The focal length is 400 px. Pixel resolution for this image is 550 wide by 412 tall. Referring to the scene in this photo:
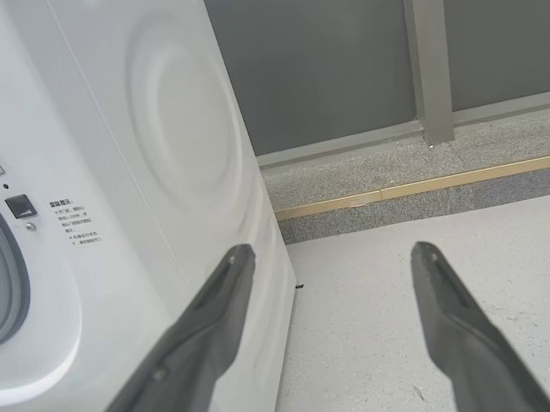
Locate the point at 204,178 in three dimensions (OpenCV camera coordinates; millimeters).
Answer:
(-98, -39, 574)

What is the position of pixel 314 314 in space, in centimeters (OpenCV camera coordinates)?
(8.7, 23.9, 86.5)

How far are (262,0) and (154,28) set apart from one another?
718mm

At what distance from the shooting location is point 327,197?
3.583ft

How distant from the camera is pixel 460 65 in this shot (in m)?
1.127

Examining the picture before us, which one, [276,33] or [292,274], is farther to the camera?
[276,33]

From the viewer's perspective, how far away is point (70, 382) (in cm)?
51.6

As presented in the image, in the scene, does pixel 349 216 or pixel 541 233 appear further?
pixel 349 216

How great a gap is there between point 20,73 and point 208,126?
30.3 centimetres

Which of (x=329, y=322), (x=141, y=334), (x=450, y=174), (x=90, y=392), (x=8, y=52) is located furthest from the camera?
(x=450, y=174)

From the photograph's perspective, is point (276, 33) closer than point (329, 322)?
No

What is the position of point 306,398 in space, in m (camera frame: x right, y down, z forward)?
(0.055, 0.335, 0.683)

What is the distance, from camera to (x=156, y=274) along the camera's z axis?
43.6 cm

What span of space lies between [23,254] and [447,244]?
83.4cm

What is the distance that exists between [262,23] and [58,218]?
3.075 ft

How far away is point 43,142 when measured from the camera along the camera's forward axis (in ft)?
1.177

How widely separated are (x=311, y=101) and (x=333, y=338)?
2.450 feet

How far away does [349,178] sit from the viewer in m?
1.149

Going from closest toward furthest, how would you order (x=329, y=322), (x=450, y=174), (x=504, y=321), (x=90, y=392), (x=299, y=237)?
(x=90, y=392) → (x=504, y=321) → (x=329, y=322) → (x=450, y=174) → (x=299, y=237)

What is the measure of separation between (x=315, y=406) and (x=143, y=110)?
538 mm

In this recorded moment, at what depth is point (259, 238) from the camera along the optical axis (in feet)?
2.439

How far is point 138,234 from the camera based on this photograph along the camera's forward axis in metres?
0.419

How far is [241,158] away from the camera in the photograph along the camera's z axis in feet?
2.382
